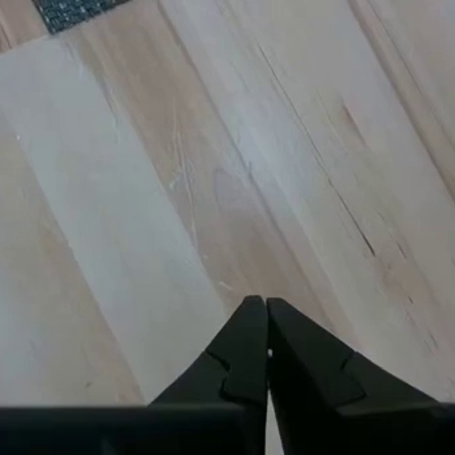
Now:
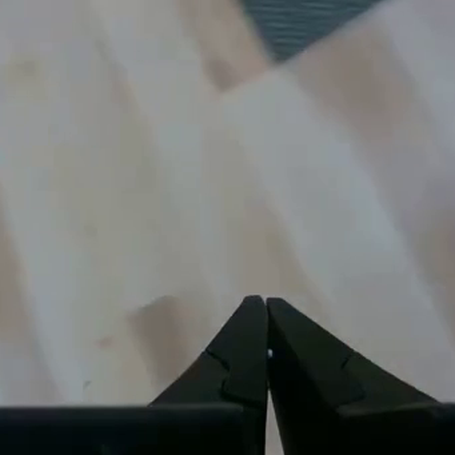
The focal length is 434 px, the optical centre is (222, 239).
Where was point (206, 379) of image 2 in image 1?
on the gripper
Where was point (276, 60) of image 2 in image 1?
[53, 28]
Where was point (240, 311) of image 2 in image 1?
on the gripper
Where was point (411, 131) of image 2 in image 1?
[199, 122]
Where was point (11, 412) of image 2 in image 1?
on the gripper
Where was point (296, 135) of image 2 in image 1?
[76, 117]
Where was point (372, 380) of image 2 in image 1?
on the gripper
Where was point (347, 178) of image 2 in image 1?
[133, 169]
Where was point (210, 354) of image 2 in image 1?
on the gripper
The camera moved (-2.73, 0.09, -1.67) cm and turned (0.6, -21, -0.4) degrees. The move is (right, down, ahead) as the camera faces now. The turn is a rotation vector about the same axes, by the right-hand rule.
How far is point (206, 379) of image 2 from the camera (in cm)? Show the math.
Match in image 1: it moves with the camera, so can't triangulate
Depth: about 6.4 cm
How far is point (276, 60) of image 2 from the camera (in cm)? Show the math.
Match in image 1: (53, 28)
Lens distortion: small
Corrected for the turn = (53, 28) rotated by (-0.6, 21, 0.4) degrees = (222, 47)
Shift in x = 222 - 276 = -54 px
Pixels from centre = 222 - 222 = 0 px
Depth = (focal length * move right - pixels from centre * move ahead) / shift = (434 * (-2.73) - 0 * (-1.67)) / (-54) = (-1184.82 - 0) / (-54) = -1184.82 / (-54) = 21.9 cm
